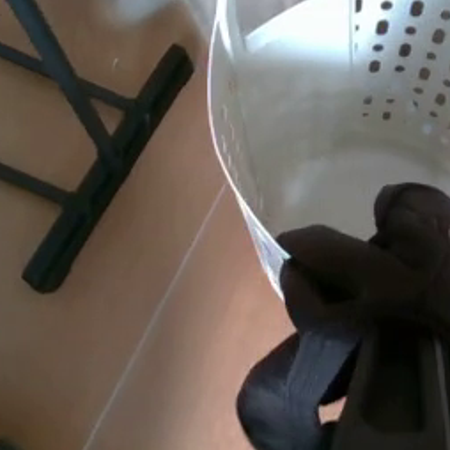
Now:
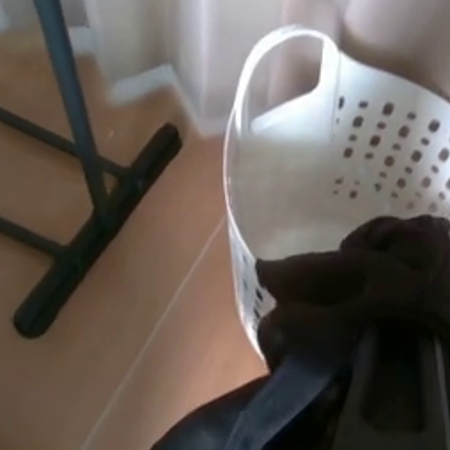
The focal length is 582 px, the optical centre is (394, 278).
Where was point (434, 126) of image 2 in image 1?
out of view
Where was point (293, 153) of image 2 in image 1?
[306, 71]
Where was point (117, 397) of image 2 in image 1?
[137, 355]
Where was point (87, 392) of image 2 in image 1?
[106, 350]
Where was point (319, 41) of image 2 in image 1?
out of view
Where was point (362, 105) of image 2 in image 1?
[385, 6]
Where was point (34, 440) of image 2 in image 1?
[55, 401]
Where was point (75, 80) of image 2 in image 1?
out of view
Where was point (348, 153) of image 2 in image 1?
[374, 66]
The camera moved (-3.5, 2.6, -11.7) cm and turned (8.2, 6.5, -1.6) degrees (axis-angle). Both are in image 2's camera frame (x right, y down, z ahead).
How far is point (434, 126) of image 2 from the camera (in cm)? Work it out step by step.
Same point in image 1: out of view, so can't triangulate
Estimated depth ≈ 82.3 cm
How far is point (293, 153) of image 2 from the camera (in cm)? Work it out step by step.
Same point in image 1: (306, 71)
Lens distortion: small
With the camera's turn undone = (306, 71) rotated by (-8.2, -6.5, 1.6) degrees = (246, 154)
Shift in x = 246 - 293 = -47 px
Pixels from centre = 246 - 394 = -148 px
Depth = (focal length · move right - pixels from centre · move ahead) / shift = (582 · (-3.5) - (-148) · (-11.7)) / (-47) = (-2037 - 1731.6) / (-47) = -3768.6 / (-47) = 80.2 cm
